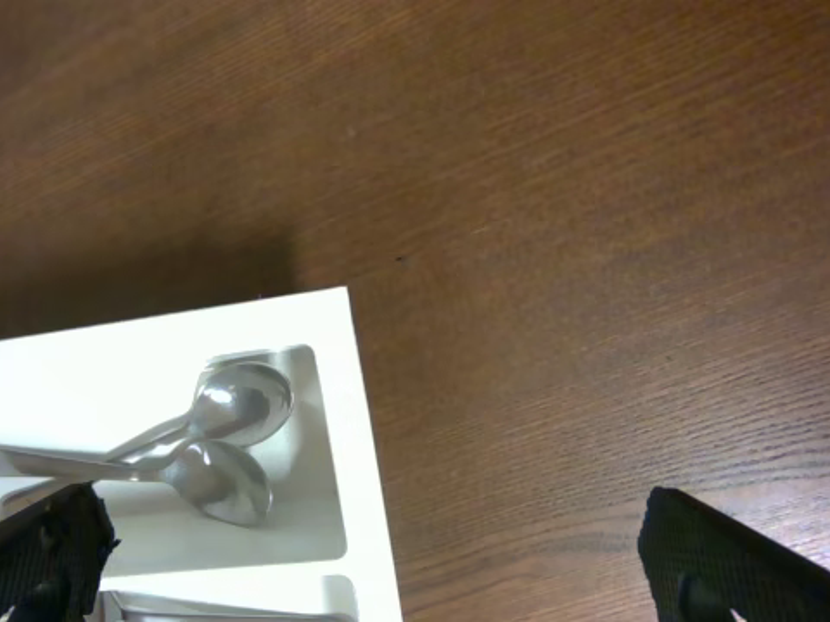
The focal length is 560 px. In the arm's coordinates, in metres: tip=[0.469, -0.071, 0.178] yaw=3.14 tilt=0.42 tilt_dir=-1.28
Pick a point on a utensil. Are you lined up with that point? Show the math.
Utensil: at (241, 408)
Spot straight below the gripper: (419, 370)
Gap right in the picture ≈ -0.085 m
Gap up in the picture ≈ -0.018 m
Picture right, in the arm's axes = (cos(yaw), sin(yaw)) = (cos(3.14), sin(3.14)) = (-1.000, 0.002)
Picture up, in the arm's axes = (-sin(yaw), cos(yaw)) = (-0.002, -1.000)
Move = gap right × picture right + gap up × picture up = -0.085 × (-1.000, 0.002) + (-0.018) × (-0.002, -1.000) = (0.085, 0.018) m
Goal = tip + move = (0.469, -0.071) + (0.085, 0.018) = (0.554, -0.053) m
Distance to move = √(0.085² + 0.018²) = 0.087 m
Lined up (within 0.02 m)? 0.087 ≥ 0.02, so no
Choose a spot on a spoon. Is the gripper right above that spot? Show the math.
Spoon: at (213, 474)
Spot straight below the gripper: (419, 370)
Gap right in the picture ≈ -0.100 m
Gap up in the picture ≈ -0.051 m
Picture right, in the arm's axes = (cos(yaw), sin(yaw)) = (cos(3.14), sin(3.14)) = (-1.000, 0.002)
Picture up, in the arm's axes = (-sin(yaw), cos(yaw)) = (-0.002, -1.000)
Move = gap right × picture right + gap up × picture up = -0.100 × (-1.000, 0.002) + (-0.051) × (-0.002, -1.000) = (0.100, 0.051) m
Goal = tip + move = (0.469, -0.071) + (0.100, 0.051) = (0.569, -0.020) m
Distance to move = √(0.100² + 0.051²) = 0.112 m
Lined up (within 0.02 m)? 0.112 ≥ 0.02, so no
